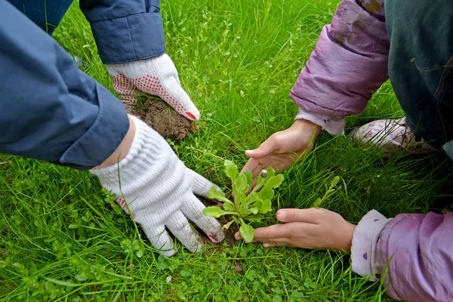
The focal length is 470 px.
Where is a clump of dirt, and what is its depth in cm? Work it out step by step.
Pixel: (164, 119)
Opposite edges: (135, 106), (190, 133)
Size in pixels = sqrt((190 - 135)^2 + (133 - 106)^2) = 61 px
True size: about 9.8 cm
Distance = focal length * true size / size in pixels = 470 * 9.8 / 61 = 75.5 cm
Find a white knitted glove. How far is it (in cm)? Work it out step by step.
Pixel: (160, 192)
Opposite edges: (133, 118), (201, 246)
Size in pixels = sqrt((201 - 133)^2 + (246 - 118)^2) = 145 px
True size: about 19.2 cm
Distance = focal length * true size / size in pixels = 470 * 19.2 / 145 = 62.2 cm
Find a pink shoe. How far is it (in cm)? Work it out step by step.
Pixel: (390, 137)
Opposite edges: (352, 130), (436, 150)
Size in pixels = sqrt((436 - 352)^2 + (150 - 130)^2) = 86 px
True size: about 14.4 cm
Distance = focal length * true size / size in pixels = 470 * 14.4 / 86 = 78.7 cm
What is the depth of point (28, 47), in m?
0.419
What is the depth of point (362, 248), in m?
0.604
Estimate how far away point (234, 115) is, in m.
0.765
